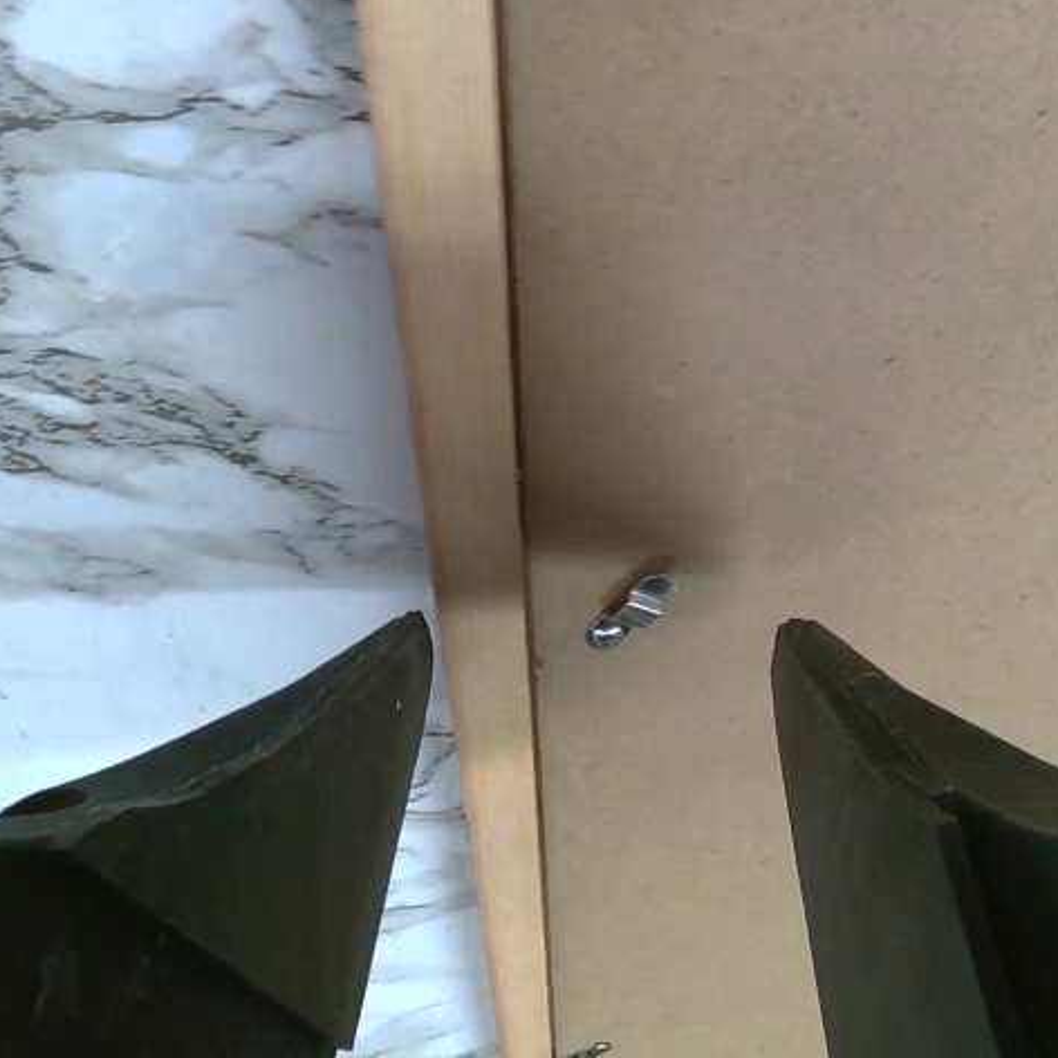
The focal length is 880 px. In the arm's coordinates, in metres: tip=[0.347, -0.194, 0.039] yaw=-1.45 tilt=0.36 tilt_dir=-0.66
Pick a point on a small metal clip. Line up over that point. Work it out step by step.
Small metal clip: pixel (651, 592)
Spot straight below the gripper: (585, 573)
Offset right in the image ≈ 0.012 m
Offset up in the image ≈ -0.007 m
Image right, in the arm's axes = (cos(yaw), sin(yaw)) = (cos(-1.45), sin(-1.45)) = (0.121, -0.993)
Image up, in the arm's axes = (-sin(yaw), cos(yaw)) = (0.993, 0.121)
Move = offset right × image right + offset up × image up = 0.012 × (0.121, -0.993) + (-0.007) × (0.993, 0.121) = (-0.005, -0.013) m
New position = tip + move = (0.347, -0.194) + (-0.005, -0.013) = (0.342, -0.207) m
Length of the move = √((-0.005)² + (-0.013)²) = 0.014 m
Lined up to begin with (within 0.02 m)? 0.014 < 0.02, so yes
